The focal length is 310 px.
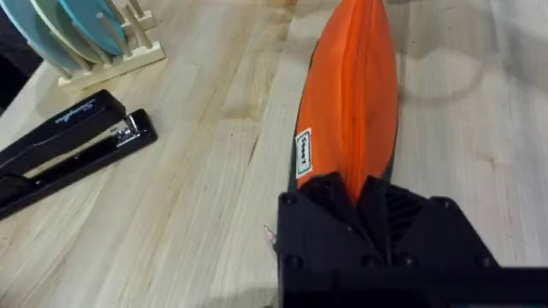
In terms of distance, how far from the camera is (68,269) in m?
0.271

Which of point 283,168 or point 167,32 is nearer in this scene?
point 283,168

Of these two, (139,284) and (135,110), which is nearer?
(139,284)

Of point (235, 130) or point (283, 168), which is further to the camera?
point (235, 130)

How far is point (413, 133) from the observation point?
0.953ft

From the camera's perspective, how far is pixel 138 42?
1.285 ft

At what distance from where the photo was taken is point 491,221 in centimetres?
24.4

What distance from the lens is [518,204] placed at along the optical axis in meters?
0.248

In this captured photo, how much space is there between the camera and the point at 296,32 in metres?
0.377

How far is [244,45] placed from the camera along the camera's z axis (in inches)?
14.84

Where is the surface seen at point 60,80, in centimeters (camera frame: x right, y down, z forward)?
(-24.9, -9.0, 36.7)

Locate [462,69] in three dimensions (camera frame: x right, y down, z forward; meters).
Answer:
(0.195, -0.089, 0.318)

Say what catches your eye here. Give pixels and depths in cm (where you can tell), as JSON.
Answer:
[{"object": "orange fabric", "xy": [351, 95]}, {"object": "black stapler", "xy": [69, 154], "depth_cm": 30.8}]

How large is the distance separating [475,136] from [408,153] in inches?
2.46

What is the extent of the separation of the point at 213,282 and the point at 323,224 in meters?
0.161

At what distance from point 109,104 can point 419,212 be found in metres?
0.263

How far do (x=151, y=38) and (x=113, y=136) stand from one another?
0.167 meters

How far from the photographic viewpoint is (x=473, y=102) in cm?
29.8
